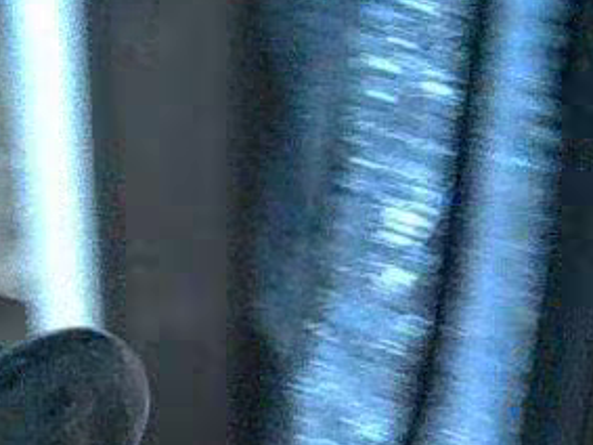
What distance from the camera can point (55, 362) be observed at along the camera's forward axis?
0.271 ft

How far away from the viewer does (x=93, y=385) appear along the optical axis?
0.293 ft

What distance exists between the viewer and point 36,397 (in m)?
0.08

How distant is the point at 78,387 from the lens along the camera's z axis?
8.6cm
